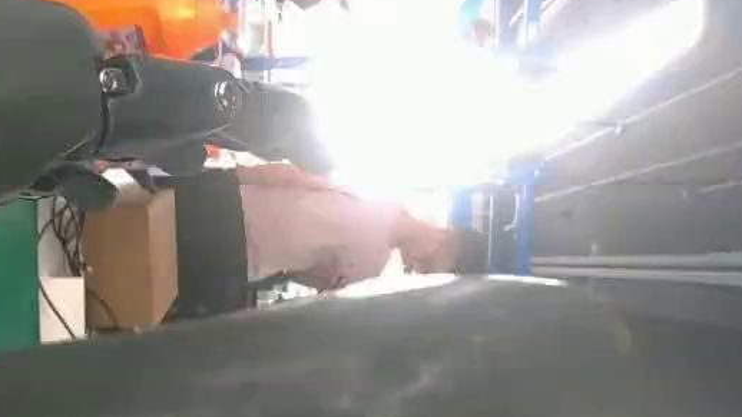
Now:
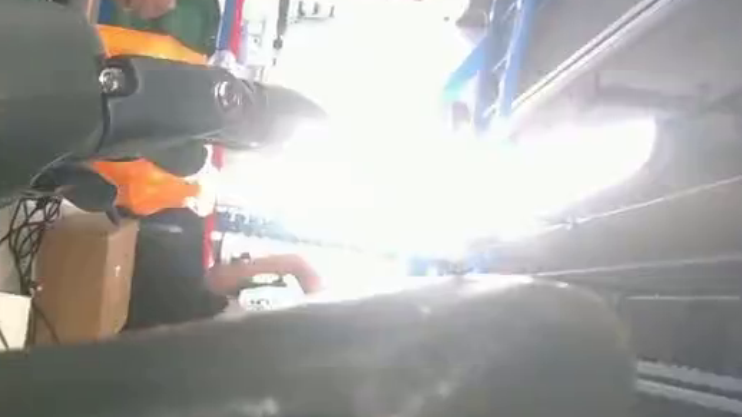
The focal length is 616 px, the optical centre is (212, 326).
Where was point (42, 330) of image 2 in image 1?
[97, 310]
